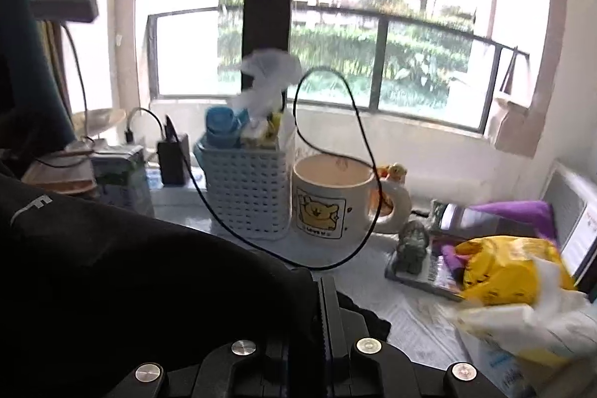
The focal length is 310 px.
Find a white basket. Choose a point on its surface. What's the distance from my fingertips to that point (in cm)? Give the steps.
Where the fingertips would meet: at (306, 295), depth: about 12.9 cm
White basket: at (247, 181), depth: about 32.1 cm
Ahead = object depth - fingertip depth = 32.1 - 12.9 = 19.2 cm
Right of the fingertips: about -6.1 cm
Down from the fingertips: about -6.7 cm
Distance = sqrt(ahead^2 + right^2 + down^2) = sqrt(19.2^2 + (-6.1)^2 + (-6.7)^2) = 21.2 cm
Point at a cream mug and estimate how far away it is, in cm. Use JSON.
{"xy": [333, 208], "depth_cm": 32.6}
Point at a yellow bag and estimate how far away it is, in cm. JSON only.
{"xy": [499, 273], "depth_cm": 22.9}
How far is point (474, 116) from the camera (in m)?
1.74
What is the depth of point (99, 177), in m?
0.32
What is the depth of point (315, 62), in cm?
170.8
